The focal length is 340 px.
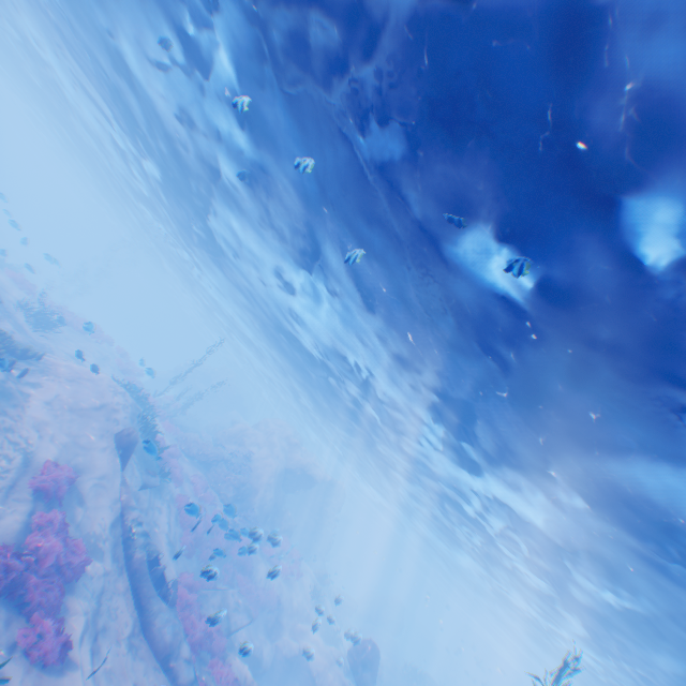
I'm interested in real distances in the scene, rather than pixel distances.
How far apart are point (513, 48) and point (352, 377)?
17.3m

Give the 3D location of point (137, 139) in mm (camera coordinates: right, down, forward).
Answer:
(-12446, -12316, 20797)

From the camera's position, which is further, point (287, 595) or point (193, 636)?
point (287, 595)

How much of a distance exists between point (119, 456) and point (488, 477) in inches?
652

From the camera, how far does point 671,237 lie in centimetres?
526

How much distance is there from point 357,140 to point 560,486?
12957mm

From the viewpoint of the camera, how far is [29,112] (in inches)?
1817

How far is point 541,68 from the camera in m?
5.06

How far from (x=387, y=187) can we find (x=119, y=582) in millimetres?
14812

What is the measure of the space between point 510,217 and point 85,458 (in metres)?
16.0

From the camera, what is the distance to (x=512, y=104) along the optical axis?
5.62m

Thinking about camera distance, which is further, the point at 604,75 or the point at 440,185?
the point at 440,185

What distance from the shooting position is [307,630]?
23.1m

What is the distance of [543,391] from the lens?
9.55m

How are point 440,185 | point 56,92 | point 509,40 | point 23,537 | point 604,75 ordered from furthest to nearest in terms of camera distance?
point 56,92 → point 23,537 → point 440,185 → point 509,40 → point 604,75

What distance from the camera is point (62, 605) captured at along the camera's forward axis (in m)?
9.07

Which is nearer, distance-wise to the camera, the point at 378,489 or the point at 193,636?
the point at 193,636

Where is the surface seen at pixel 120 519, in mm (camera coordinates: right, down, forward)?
(-8475, 6719, 13070)

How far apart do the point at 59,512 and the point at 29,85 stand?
44960 millimetres

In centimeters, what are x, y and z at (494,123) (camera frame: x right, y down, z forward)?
(265, -384, 600)

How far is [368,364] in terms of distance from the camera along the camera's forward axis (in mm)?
17734

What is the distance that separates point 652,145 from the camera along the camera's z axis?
4.75m

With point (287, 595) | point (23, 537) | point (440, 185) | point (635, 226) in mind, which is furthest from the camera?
point (287, 595)
